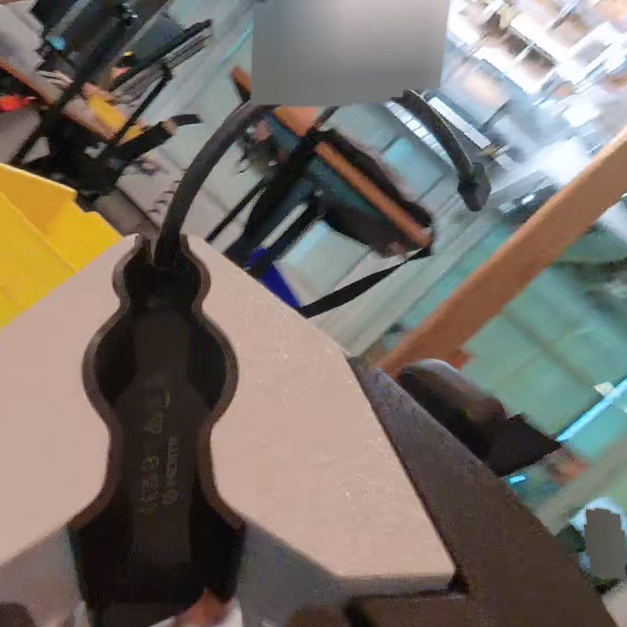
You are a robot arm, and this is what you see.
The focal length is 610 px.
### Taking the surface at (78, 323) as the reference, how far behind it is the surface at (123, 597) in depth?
1.6 inches

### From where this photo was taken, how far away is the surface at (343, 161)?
70.5 inches

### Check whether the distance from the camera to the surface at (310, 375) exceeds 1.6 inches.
yes

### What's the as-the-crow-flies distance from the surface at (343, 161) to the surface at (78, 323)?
69.1 inches

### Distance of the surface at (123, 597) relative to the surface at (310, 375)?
3.2 inches

